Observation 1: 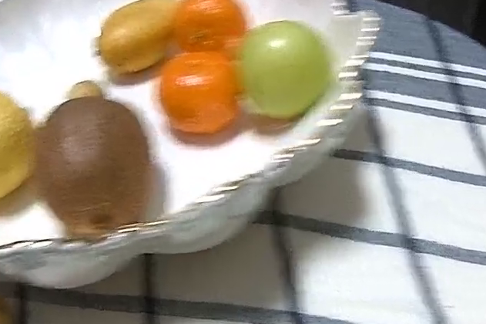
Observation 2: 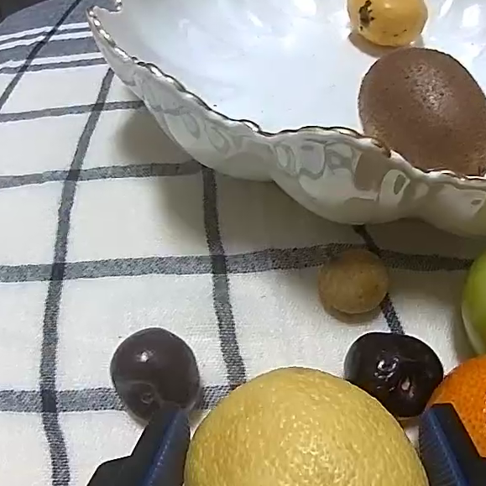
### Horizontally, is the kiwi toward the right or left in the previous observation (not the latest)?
Left.

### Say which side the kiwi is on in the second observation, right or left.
Right.

